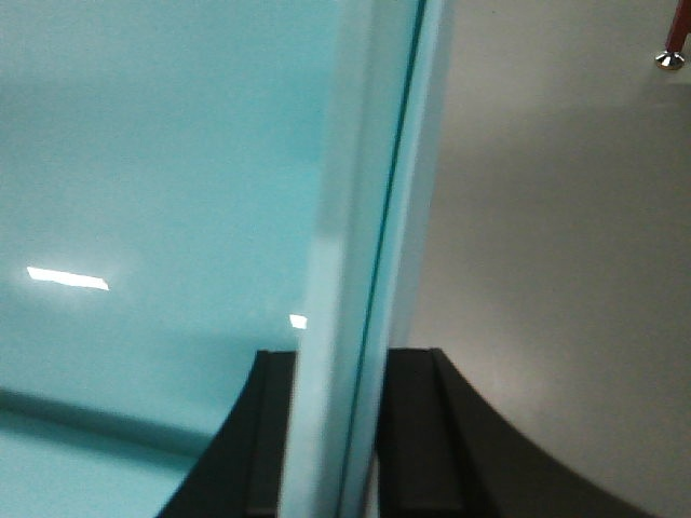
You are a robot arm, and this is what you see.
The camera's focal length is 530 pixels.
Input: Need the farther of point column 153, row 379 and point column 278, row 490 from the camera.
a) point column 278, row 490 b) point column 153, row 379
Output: b
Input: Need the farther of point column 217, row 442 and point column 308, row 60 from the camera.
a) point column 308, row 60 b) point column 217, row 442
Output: a
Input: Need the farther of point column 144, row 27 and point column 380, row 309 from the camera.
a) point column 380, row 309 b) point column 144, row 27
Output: b
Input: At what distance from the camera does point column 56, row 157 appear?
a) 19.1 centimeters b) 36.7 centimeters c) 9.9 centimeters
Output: a
